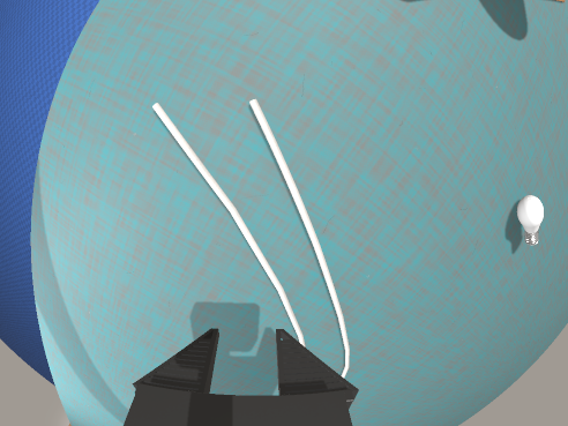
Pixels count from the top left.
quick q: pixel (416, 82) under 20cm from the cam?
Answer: Yes
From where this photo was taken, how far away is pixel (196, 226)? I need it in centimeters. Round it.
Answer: 13
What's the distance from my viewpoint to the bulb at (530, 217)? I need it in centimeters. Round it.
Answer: 11
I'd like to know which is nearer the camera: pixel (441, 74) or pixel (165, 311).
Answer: pixel (441, 74)
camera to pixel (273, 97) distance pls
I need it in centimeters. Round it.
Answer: 11
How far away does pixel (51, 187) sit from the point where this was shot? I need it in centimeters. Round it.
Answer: 11
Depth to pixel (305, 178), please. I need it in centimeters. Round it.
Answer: 12
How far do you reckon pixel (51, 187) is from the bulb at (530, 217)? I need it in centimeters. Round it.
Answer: 34
